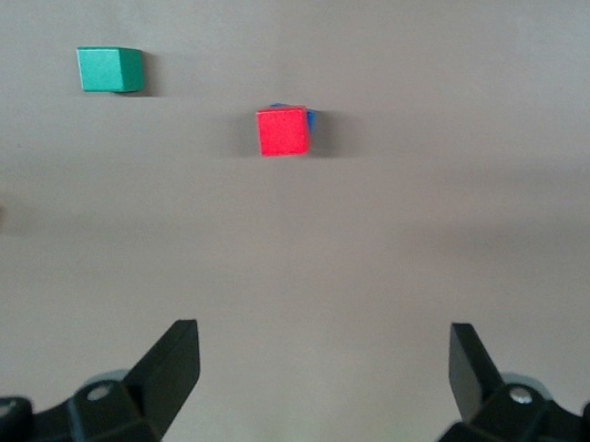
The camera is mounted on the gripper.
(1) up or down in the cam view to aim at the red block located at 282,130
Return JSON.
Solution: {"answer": "up"}
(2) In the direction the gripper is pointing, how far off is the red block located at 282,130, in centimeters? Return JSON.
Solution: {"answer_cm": 30.9}
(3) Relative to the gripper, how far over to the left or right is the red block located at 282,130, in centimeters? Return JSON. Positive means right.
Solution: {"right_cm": -6.6}
